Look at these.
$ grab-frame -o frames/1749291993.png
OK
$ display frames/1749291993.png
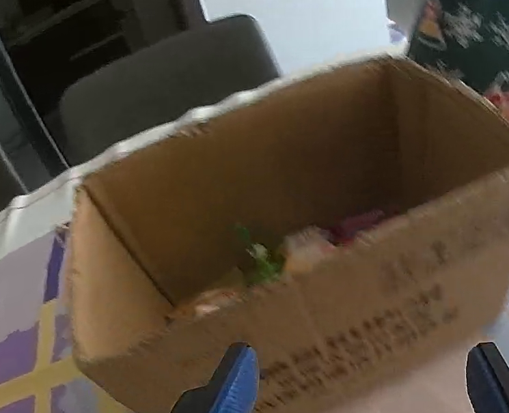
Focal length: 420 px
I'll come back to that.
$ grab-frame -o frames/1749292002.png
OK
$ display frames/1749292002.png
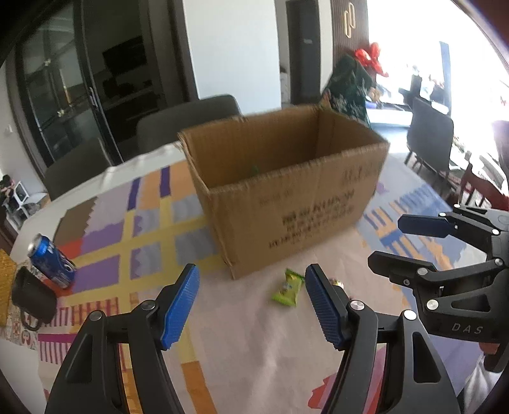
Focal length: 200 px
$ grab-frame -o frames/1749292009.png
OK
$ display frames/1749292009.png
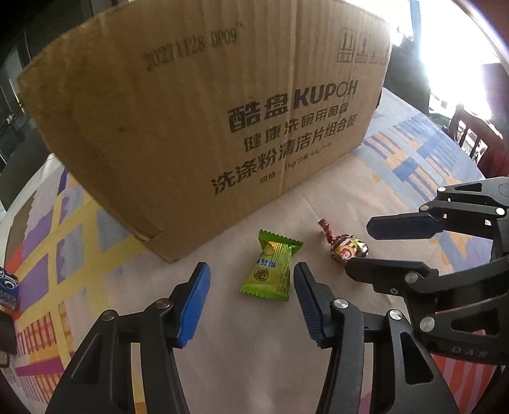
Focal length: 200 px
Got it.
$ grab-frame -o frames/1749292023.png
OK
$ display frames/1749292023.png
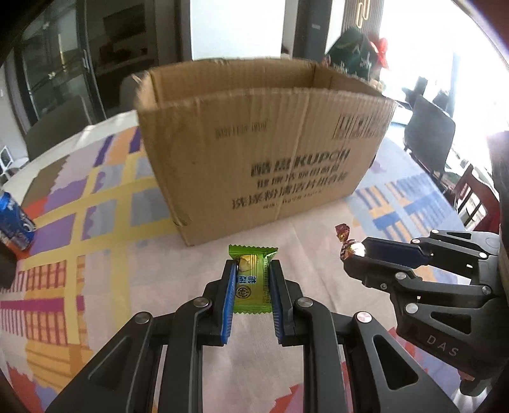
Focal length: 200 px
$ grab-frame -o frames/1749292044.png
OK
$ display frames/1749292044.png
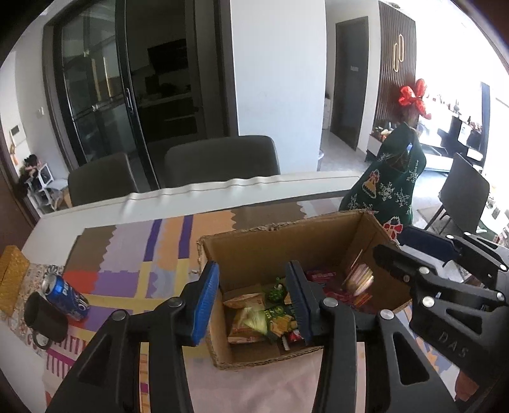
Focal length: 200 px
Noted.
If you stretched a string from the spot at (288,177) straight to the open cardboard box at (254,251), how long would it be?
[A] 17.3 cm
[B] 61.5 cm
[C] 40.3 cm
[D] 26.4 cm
C
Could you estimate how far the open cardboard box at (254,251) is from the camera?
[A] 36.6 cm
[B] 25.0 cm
B
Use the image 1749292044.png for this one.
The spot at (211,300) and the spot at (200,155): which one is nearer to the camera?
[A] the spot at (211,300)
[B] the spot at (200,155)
A
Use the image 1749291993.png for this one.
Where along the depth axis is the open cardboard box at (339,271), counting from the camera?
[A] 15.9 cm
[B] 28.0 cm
A
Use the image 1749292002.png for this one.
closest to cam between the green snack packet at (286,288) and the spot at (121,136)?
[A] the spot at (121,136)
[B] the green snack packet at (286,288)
B
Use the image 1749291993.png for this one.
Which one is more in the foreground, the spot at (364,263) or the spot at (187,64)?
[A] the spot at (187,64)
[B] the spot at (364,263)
B
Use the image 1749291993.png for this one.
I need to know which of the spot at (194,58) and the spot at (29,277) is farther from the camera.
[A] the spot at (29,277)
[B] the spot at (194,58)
B
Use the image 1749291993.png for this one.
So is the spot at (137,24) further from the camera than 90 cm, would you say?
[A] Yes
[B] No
A
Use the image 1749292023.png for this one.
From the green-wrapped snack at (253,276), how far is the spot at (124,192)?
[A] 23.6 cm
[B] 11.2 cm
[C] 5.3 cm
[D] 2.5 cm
A
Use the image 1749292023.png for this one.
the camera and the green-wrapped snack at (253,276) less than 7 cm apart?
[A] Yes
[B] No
B
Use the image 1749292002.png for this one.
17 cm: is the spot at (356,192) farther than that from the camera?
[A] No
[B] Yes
B
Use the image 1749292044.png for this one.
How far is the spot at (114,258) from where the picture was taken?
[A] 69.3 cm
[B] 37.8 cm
B
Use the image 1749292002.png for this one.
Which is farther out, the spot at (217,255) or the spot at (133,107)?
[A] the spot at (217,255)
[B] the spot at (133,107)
B
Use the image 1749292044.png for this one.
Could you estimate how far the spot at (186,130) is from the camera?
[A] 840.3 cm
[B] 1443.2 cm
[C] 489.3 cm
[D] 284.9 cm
D
